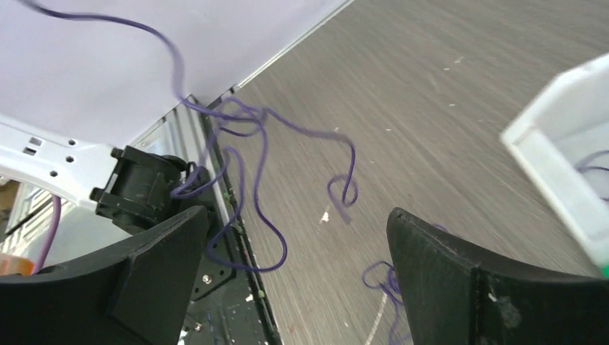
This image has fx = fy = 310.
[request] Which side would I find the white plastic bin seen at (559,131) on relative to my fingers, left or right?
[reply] Right, I think.
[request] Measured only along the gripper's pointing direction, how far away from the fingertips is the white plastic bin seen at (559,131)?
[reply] Estimated 5 inches.
